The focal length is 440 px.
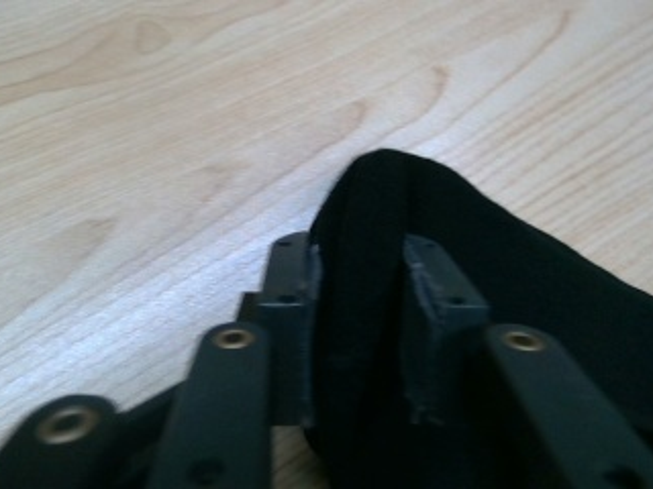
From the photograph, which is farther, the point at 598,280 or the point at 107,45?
the point at 107,45

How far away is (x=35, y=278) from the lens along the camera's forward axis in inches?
4.18

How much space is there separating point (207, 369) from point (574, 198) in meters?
0.12

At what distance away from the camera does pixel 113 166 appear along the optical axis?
0.400 ft

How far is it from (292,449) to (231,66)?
4.57 inches

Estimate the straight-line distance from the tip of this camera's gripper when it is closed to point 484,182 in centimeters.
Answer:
5.4

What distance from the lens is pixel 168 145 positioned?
12.7cm

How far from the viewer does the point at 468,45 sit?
0.524 feet

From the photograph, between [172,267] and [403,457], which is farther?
[172,267]

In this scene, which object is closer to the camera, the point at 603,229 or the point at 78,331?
the point at 78,331

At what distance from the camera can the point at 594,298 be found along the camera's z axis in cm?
10.2

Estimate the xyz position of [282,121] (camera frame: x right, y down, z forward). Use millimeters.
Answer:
(-14, -38, 136)

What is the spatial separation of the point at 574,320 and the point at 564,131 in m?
0.08

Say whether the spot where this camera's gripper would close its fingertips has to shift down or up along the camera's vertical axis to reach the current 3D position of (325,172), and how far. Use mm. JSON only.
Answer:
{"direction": "up", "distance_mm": 29}

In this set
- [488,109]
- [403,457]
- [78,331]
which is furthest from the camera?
[488,109]

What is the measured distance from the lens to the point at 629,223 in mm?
135

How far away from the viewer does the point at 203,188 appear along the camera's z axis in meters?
0.12

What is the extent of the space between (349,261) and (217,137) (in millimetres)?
62

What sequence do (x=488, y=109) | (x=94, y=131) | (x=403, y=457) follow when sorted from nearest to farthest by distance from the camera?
(x=403, y=457) → (x=94, y=131) → (x=488, y=109)

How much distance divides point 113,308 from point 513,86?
14.3 centimetres

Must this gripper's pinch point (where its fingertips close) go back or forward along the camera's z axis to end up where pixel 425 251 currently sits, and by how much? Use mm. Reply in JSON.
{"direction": "back", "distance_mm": 21}

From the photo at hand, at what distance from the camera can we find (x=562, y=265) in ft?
0.34

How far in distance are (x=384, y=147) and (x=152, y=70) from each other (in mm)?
78

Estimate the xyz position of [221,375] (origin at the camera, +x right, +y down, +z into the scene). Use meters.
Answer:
(-0.015, 0.018, 0.061)

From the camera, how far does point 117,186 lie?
0.12 metres

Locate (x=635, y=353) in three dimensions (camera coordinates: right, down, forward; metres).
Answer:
(0.065, 0.023, 0.096)

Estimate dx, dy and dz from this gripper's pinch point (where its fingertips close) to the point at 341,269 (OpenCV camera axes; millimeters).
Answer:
(-2, -2, -19)
